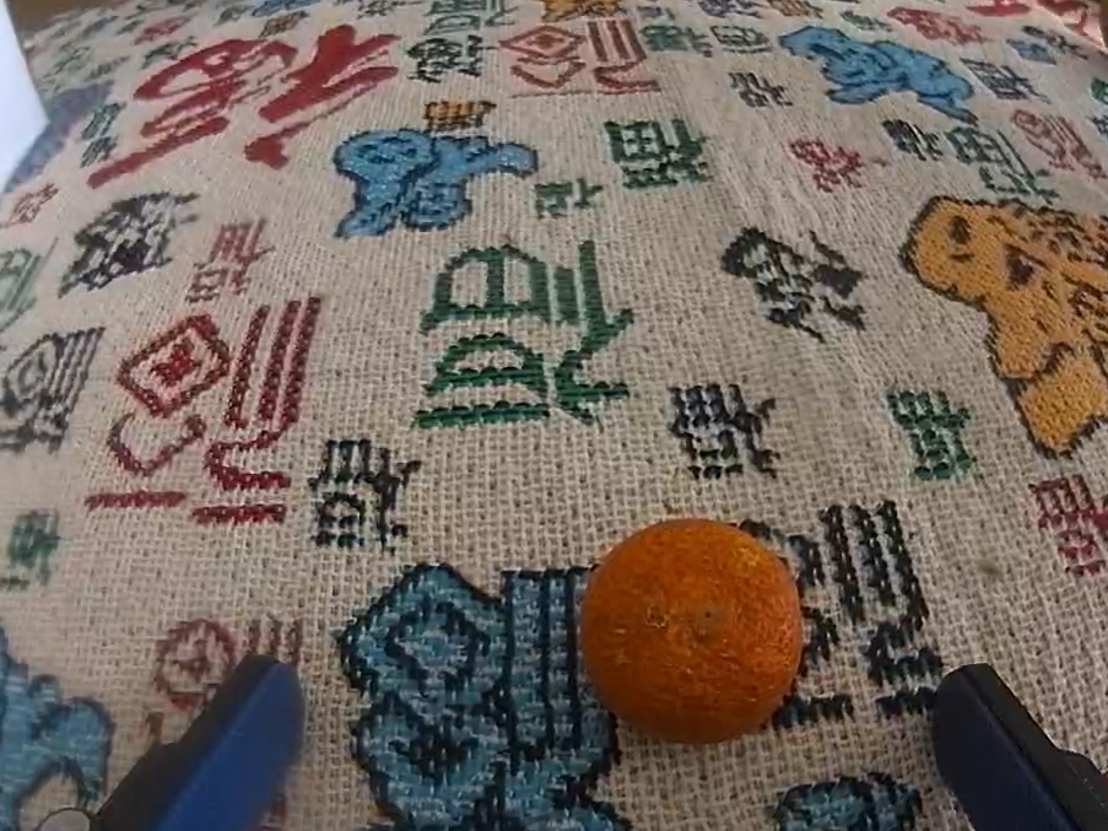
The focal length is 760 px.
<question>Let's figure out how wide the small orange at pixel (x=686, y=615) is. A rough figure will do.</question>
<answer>3 centimetres</answer>
